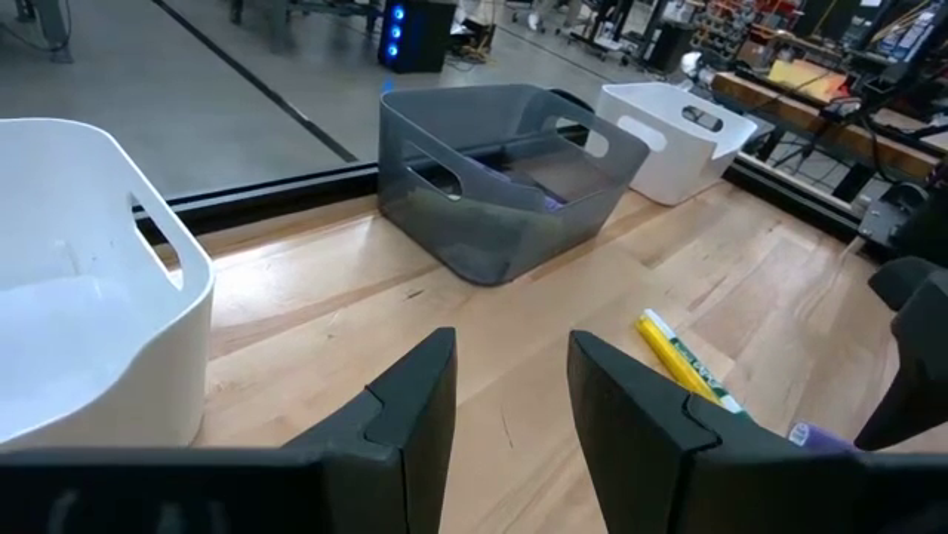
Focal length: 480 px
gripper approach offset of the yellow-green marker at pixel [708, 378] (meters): 0.16
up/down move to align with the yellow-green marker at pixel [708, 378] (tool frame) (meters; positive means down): 0.11
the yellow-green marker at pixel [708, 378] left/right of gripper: right
